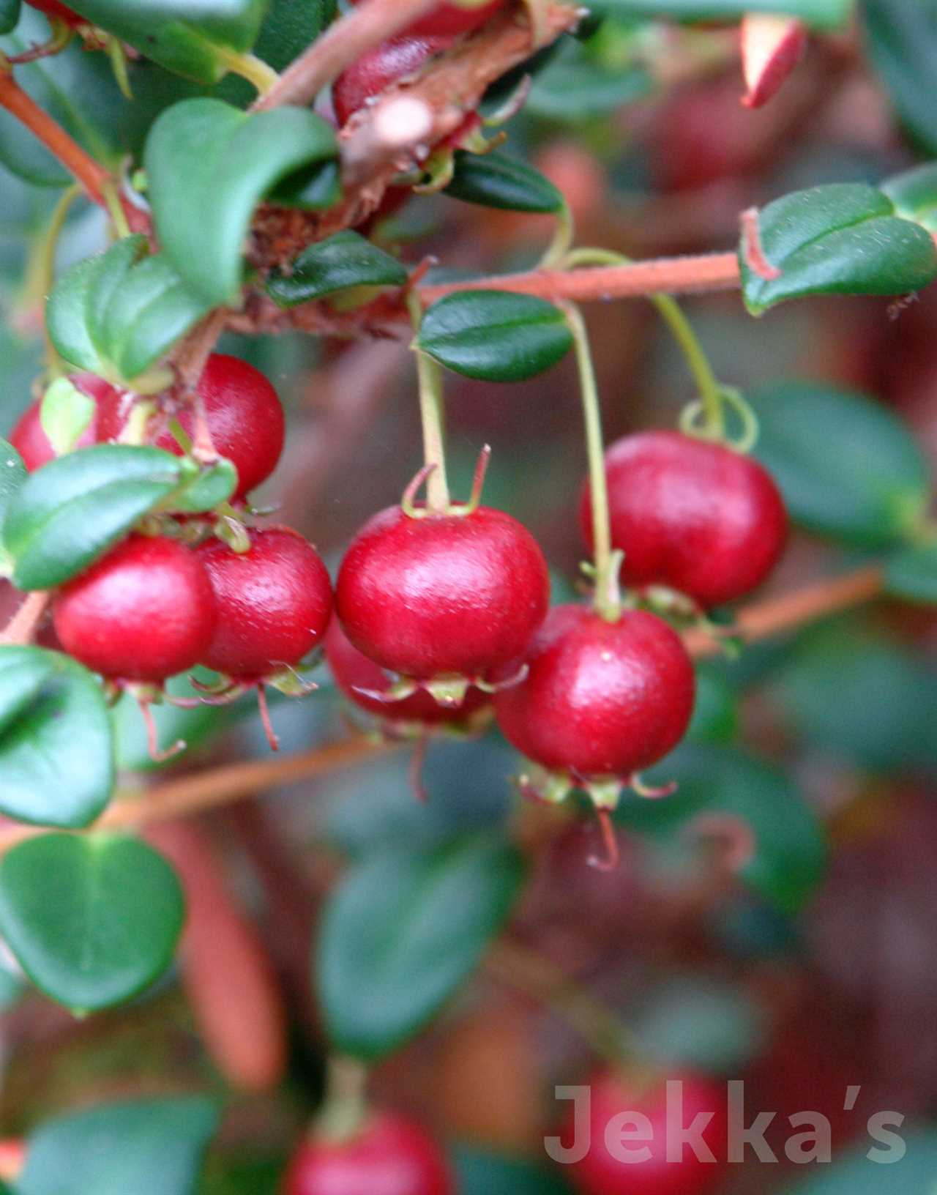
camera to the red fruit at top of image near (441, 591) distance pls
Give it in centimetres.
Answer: That's 9.0 centimetres.
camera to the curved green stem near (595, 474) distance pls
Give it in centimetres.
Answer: That's 9.8 centimetres.
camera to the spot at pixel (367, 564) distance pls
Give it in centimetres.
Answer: That's 9.1 centimetres.
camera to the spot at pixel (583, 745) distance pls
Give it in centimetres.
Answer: That's 9.7 centimetres.
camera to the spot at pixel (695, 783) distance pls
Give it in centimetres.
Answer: That's 14.5 centimetres.
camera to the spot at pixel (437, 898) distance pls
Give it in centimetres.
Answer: That's 14.1 centimetres.
